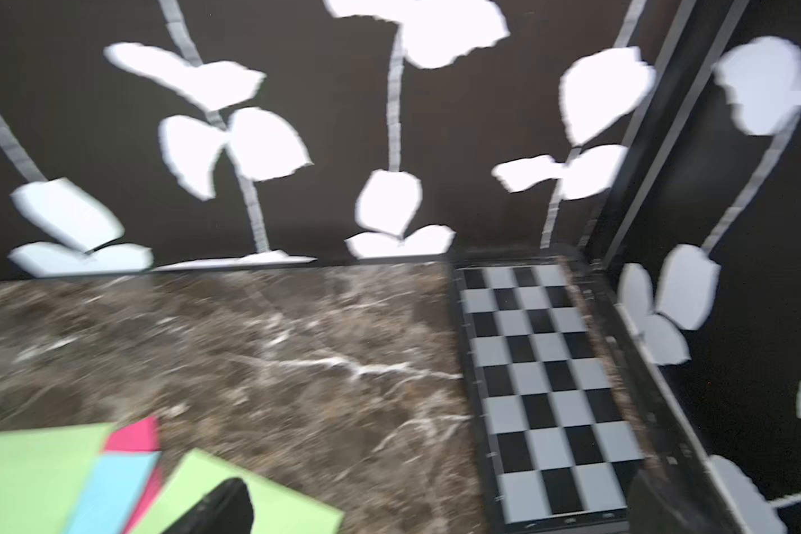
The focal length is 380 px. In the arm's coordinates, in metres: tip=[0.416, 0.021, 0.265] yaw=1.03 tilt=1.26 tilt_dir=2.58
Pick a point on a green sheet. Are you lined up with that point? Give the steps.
Green sheet: at (287, 526)
Going straight down, the gripper lands: below the image
Gap right in the image ≈ -0.103 m
Gap up in the image ≈ 0.053 m
Image right, in the arm's axes = (cos(yaw), sin(yaw)) = (cos(1.03), sin(1.03)) = (0.515, 0.857)
Image up, in the arm's axes = (-sin(yaw), cos(yaw)) = (-0.857, 0.515)
Move = gap right × image right + gap up × image up = -0.103 × (0.515, 0.857) + 0.053 × (-0.857, 0.515) = (-0.098, -0.061) m
Target = tip + move = (0.416, 0.021) + (-0.098, -0.061) = (0.318, -0.040) m
Distance to move = √((-0.098)² + (-0.061)²) = 0.115 m
Lined up (within 0.02 m)? 0.115 ≥ 0.02, so no
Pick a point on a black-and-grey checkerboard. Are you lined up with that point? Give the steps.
Black-and-grey checkerboard: at (539, 392)
Going straight down, the gripper lands: below the image
Gap right in the image ≈ 0.113 m
Gap up in the image ≈ 0.156 m
Image right, in the arm's axes = (cos(yaw), sin(yaw)) = (cos(1.03), sin(1.03)) = (0.515, 0.857)
Image up, in the arm's axes = (-sin(yaw), cos(yaw)) = (-0.857, 0.515)
Move = gap right × image right + gap up × image up = 0.113 × (0.515, 0.857) + 0.156 × (-0.857, 0.515) = (-0.075, 0.177) m
Target = tip + move = (0.416, 0.021) + (-0.075, 0.177) = (0.341, 0.198) m
Distance to move = √((-0.075)² + 0.177²) = 0.192 m
Lined up (within 0.02 m)? 0.192 ≥ 0.02, so no
